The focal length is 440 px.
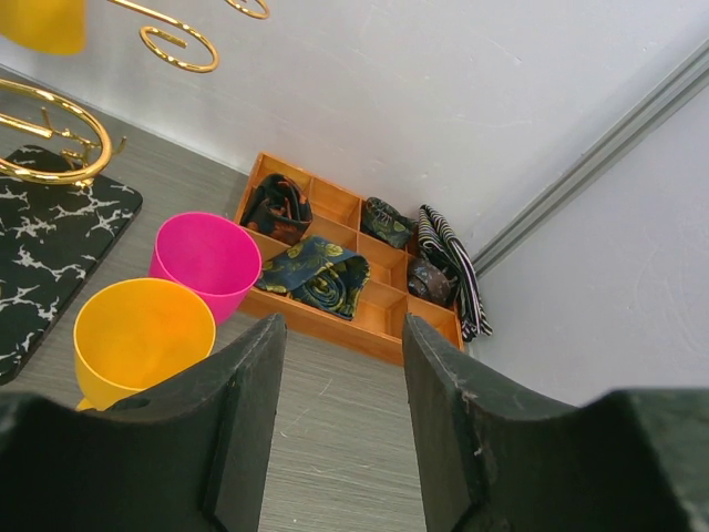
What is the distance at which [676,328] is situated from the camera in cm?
47.2

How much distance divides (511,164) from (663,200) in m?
0.212

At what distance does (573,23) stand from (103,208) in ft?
1.990

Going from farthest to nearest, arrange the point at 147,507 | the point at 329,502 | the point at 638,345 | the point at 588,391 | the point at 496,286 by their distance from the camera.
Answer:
1. the point at 496,286
2. the point at 588,391
3. the point at 638,345
4. the point at 329,502
5. the point at 147,507

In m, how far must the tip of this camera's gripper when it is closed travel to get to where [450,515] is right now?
0.076

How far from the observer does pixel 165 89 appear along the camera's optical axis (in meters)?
0.614

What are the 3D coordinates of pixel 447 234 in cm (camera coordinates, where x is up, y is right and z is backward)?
(5.4, 14.6, -64.5)

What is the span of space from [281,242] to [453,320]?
10.77 inches

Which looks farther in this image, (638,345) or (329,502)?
(638,345)

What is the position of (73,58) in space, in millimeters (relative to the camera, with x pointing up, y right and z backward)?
(289, -374, -585)

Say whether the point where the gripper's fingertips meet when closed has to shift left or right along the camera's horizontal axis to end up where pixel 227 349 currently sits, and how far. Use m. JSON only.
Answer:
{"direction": "left", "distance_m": 0.028}

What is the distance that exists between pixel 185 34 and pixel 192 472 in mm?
629

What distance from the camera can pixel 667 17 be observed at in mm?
525

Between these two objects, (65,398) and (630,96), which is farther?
(630,96)

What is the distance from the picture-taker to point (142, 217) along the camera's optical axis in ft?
1.750

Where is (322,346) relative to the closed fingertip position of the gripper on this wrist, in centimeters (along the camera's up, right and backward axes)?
(-7.7, -3.0, -39.9)

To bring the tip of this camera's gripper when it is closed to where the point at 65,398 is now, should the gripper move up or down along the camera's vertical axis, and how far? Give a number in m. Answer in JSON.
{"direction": "down", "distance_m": 0.094}

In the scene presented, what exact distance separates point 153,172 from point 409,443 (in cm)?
48.6

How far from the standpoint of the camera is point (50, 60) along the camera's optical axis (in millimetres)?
588

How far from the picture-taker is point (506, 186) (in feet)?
2.329

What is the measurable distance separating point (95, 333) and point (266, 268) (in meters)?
0.255

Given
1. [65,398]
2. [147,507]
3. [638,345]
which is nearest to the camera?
[147,507]

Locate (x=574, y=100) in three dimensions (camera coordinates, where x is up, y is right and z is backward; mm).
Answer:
(238, 315, -602)

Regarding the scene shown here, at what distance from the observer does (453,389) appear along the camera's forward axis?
8.2 cm

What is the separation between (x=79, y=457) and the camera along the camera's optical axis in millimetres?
43

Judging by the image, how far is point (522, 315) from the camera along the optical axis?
0.691 metres

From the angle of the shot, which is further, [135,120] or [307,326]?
[135,120]
